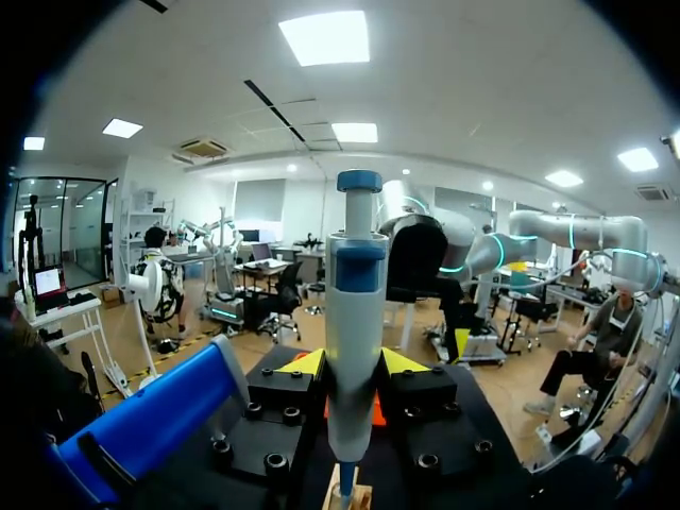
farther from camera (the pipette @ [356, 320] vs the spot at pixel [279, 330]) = the spot at pixel [279, 330]
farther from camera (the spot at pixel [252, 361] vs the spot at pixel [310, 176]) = the spot at pixel [310, 176]
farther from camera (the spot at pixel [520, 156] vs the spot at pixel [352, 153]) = the spot at pixel [352, 153]
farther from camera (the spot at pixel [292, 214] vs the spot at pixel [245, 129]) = the spot at pixel [292, 214]
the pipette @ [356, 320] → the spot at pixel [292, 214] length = 5.52 m
